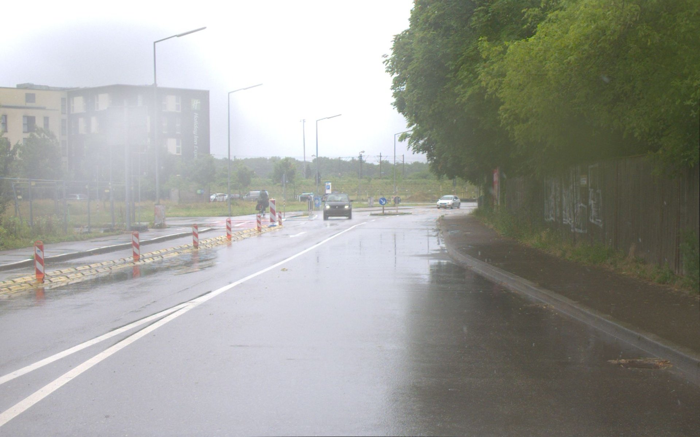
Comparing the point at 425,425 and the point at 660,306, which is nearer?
the point at 425,425

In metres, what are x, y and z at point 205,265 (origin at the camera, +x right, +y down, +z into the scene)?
(-4.08, 1.46, 35.74)

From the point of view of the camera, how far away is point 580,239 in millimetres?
27715

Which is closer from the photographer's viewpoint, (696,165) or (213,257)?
(696,165)

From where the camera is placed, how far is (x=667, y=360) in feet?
38.6

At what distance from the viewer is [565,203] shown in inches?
1302

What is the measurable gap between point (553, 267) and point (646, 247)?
1.73 metres

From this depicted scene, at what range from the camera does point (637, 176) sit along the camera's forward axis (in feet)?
77.8

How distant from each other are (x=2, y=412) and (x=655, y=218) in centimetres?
1592

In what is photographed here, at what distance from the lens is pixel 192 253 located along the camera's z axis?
33.4 metres

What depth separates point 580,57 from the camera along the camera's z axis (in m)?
14.8

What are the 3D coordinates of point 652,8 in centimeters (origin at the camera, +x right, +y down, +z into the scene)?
(393, -264, 1609)

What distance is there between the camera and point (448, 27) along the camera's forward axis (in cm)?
2818

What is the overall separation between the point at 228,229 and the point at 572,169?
15.9m

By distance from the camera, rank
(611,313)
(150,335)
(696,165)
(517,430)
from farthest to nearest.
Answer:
(696,165), (611,313), (150,335), (517,430)

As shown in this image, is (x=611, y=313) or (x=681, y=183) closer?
(x=611, y=313)

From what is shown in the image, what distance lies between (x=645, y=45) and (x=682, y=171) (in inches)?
250

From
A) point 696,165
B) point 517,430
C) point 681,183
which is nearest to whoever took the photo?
point 517,430

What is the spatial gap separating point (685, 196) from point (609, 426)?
42.6 ft

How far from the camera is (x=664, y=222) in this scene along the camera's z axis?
21805 mm

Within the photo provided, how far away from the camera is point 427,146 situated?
70.0m

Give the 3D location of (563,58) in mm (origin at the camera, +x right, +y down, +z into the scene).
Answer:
(2605, -1866, 15075)

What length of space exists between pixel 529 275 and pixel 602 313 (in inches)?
253
